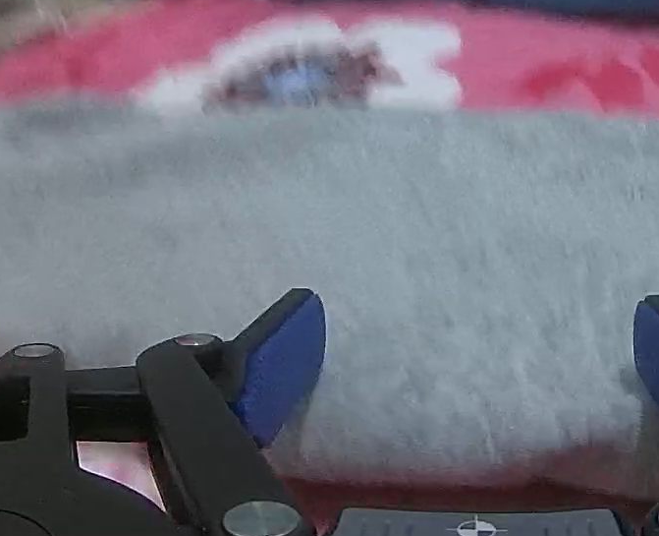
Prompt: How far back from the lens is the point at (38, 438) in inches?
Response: The camera is separated from the point at (38, 438) by 3.2 inches.

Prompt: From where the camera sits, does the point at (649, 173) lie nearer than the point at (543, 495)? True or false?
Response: False.

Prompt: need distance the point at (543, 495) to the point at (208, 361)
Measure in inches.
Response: The real-world distance between the point at (543, 495) and the point at (208, 361) is approximately 3.0 inches.

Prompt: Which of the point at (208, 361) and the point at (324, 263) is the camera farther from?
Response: Measured from the camera, the farther of the point at (208, 361) and the point at (324, 263) is the point at (324, 263).

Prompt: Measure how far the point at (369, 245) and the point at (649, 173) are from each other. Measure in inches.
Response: The actual distance between the point at (369, 245) and the point at (649, 173) is close to 4.5 inches.

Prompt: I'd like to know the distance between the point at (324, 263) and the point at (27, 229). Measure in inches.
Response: The distance separating the point at (324, 263) and the point at (27, 229) is roughly 4.8 inches.

